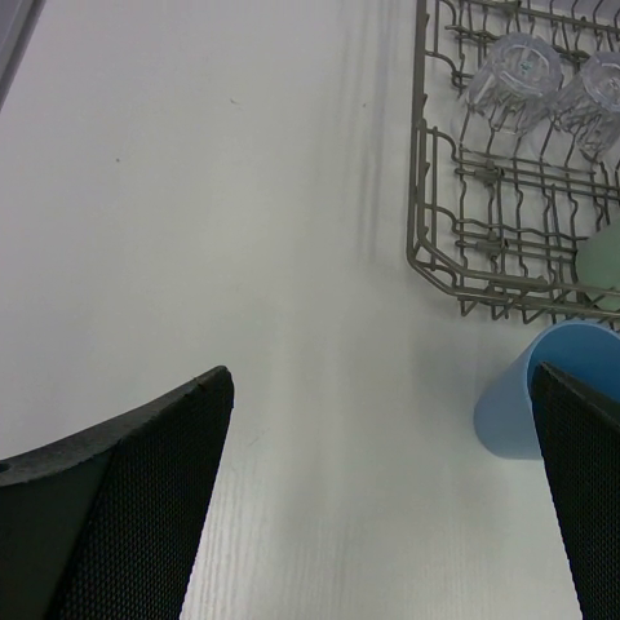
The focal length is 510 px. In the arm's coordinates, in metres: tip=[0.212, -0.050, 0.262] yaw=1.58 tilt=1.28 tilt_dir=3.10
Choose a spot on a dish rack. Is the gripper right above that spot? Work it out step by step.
Dish rack: at (500, 213)
Going straight down, the gripper lands at: (322, 466)
Gap right in the image ≈ 0.159 m
Gap up in the image ≈ 0.235 m
Image right, in the arm's axes = (cos(yaw), sin(yaw)) = (cos(1.58), sin(1.58)) = (-0.009, 1.000)
Image up, in the arm's axes = (-sin(yaw), cos(yaw)) = (-1.000, -0.009)
Move = gap right · image right + gap up · image up = 0.159 · (-0.009, 1.000) + 0.235 · (-1.000, -0.009) = (-0.236, 0.157) m
Target = tip + move = (0.212, -0.050) + (-0.236, 0.157) = (-0.024, 0.107) m
Length of the move = √((-0.236)² + 0.157²) = 0.283 m
Lined up (within 0.02 m)? 0.283 ≥ 0.02, so no
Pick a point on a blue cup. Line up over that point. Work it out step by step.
Blue cup: at (580, 348)
Going straight down, the gripper lands at: (322, 466)
Gap right in the image ≈ 0.166 m
Gap up in the image ≈ 0.069 m
Image right, in the arm's axes = (cos(yaw), sin(yaw)) = (cos(1.58), sin(1.58)) = (-0.009, 1.000)
Image up, in the arm's axes = (-sin(yaw), cos(yaw)) = (-1.000, -0.009)
Move = gap right · image right + gap up · image up = 0.166 · (-0.009, 1.000) + 0.069 · (-1.000, -0.009) = (-0.070, 0.165) m
Target = tip + move = (0.212, -0.050) + (-0.070, 0.165) = (0.142, 0.115) m
Length of the move = √((-0.070)² + 0.165²) = 0.179 m
Lined up to begin with (within 0.02 m)? 0.179 ≥ 0.02, so no
